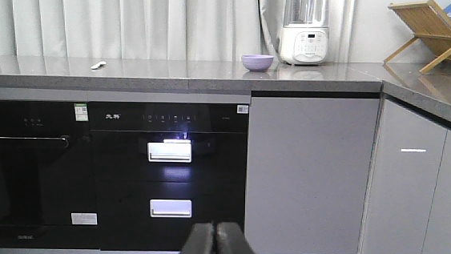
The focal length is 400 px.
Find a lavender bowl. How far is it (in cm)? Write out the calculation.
Position in the image: (257, 62)
Edge pixels: (243, 63), (271, 63)
Size in the image = 271 - 243 = 28 px
True size ~ 11.4 cm
Depth = focal length * true size / size in the image = 400 * 11.4 / 28 = 162.9 cm
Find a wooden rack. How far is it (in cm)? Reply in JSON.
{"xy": [433, 30], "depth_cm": 163.4}
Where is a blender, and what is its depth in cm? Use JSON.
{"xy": [305, 22], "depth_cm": 181.6}
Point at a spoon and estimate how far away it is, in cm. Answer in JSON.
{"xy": [98, 65], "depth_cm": 166.4}
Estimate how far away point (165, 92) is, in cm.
142.3
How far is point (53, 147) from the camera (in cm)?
149.3
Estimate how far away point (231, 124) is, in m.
1.463
